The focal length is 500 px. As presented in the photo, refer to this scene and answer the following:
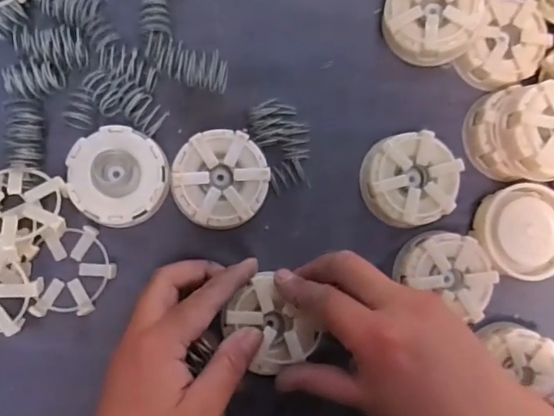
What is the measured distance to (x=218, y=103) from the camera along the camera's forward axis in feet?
1.168

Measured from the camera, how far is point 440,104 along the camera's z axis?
0.383 meters

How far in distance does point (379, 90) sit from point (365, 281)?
0.156 meters

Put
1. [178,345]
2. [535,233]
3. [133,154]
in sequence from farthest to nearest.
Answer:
[535,233] → [133,154] → [178,345]

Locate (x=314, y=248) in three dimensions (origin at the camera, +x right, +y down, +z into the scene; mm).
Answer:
(26, 29, 353)

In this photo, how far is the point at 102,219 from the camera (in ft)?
1.050

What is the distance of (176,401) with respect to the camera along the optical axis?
265 mm

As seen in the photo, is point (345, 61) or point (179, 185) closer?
point (179, 185)

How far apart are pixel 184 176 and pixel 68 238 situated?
91 millimetres

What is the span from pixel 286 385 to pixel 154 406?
8.7cm

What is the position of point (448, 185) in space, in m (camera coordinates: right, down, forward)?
(0.118, -0.016, 0.352)

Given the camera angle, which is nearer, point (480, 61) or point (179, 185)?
point (179, 185)

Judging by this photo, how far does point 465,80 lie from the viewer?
0.383 m

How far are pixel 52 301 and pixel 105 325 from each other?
3.9 centimetres

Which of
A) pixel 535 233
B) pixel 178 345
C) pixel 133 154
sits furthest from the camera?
pixel 535 233

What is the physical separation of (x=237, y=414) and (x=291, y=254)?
0.373ft

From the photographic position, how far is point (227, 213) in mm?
330

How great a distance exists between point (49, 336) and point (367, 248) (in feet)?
0.747

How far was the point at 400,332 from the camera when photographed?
0.855ft

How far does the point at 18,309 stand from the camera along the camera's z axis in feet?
0.992

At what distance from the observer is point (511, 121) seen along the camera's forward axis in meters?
0.346

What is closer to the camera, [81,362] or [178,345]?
[178,345]

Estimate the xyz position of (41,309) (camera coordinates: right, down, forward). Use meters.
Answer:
(-0.157, 0.068, 0.324)
